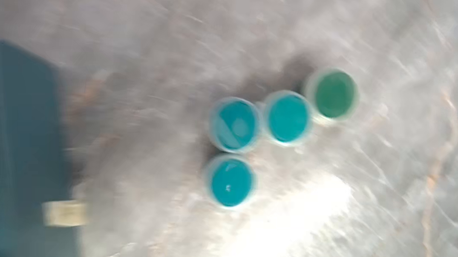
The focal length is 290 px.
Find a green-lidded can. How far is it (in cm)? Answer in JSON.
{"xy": [329, 89], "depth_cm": 18.4}
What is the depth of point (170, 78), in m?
0.211
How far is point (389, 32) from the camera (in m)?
0.217
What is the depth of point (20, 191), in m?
0.156
